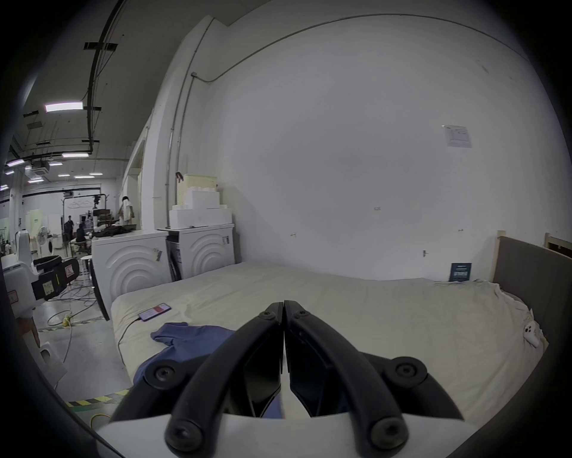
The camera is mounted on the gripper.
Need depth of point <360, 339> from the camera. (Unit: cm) 46.9 centimetres or so.
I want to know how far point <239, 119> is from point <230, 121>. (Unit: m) About 0.169 metres.
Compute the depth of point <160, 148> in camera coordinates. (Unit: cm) Estimated at 154.9 centimetres.
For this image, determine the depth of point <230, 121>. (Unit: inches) Depth: 65.2 inches.
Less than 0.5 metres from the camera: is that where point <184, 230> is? No.
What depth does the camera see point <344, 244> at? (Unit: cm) The camera is 115.3 centimetres from point <344, 244>.
